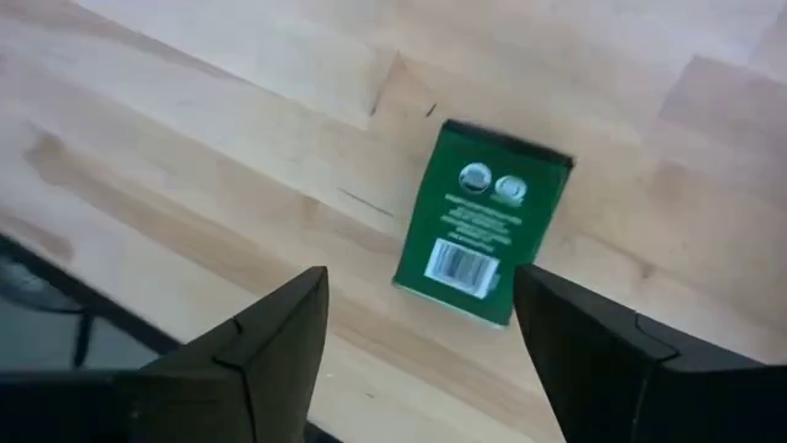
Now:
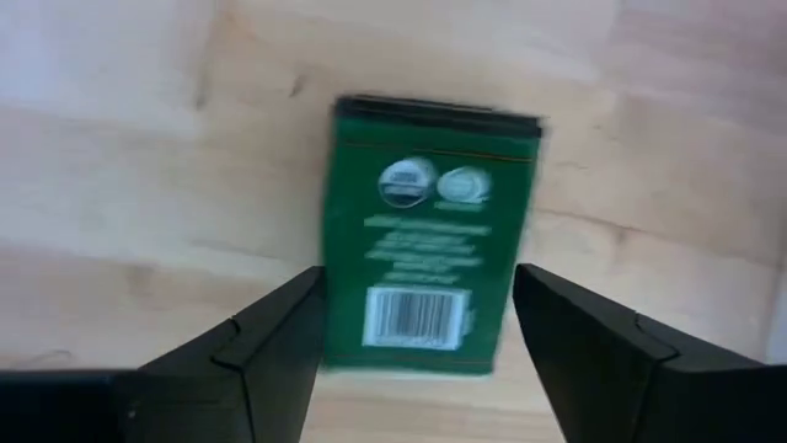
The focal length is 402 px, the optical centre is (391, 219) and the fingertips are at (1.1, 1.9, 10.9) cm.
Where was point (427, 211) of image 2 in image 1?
[484, 199]
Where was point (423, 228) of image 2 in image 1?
[479, 209]
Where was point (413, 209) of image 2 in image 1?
[476, 196]
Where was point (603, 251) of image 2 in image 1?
[629, 279]
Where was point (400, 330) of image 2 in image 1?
[449, 273]
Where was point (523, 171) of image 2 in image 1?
[553, 187]
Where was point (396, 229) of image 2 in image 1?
[463, 206]
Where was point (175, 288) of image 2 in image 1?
[326, 220]
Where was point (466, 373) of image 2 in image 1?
[487, 319]
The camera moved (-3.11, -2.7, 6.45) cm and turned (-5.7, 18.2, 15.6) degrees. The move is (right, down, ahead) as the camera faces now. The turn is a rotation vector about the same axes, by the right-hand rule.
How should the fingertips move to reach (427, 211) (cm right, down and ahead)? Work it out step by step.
In image 1: (484, 199)
Lens distortion: small
Corrected for the turn = (484, 199) rotated by (5.7, -18.2, -15.6) degrees = (342, 153)
Disparity in x = 342 - 427 = -85 px
Pixels from centre = 342 - 391 = -49 px
Depth = (focal length × move right - pixels from centre × move ahead) / disparity = (402 × (-3.11) - (-49) × 6.45) / (-85) = (-1250.22 - (-316.05)) / (-85) = -934.17 / (-85) = 11.0 cm
Right of the camera = (x - centre x) × depth / focal length = (427 - 391) × 11.0 / 402 = 1.0 cm
Down from the camera = (y - centre y) × depth / focal length = (211 - 219) × 11.0 / 402 = -0.2 cm
Offset = (right, down, depth) - fingertips = (1.0, -0.2, 11.0) - (1.1, 1.9, 10.9) = (-0.1, -2.1, 0.1) cm
Is that point where the fingertips would close? no
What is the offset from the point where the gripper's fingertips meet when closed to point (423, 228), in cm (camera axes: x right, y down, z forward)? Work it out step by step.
In image 1: (479, 209)
Lens distortion: small
Corrected for the turn = (479, 209) rotated by (5.7, -18.2, -15.6) degrees = (340, 164)
Disparity in x = 340 - 423 = -83 px
Pixels from centre = 340 - 391 = -51 px
Depth = (focal length × move right - pixels from centre × move ahead) / disparity = (402 × (-3.11) - (-51) × 6.45) / (-83) = (-1250.22 - (-328.95)) / (-83) = -921.27 / (-83) = 11.1 cm
Right of the camera = (x - centre x) × depth / focal length = (423 - 391) × 11.1 / 402 = 0.9 cm
Down from the camera = (y - centre y) × depth / focal length = (228 - 219) × 11.1 / 402 = 0.2 cm
Offset = (right, down, depth) - fingertips = (0.9, 0.2, 11.1) - (1.1, 1.9, 10.9) = (-0.2, -1.7, 0.2) cm
Is that point where the fingertips would close? maybe
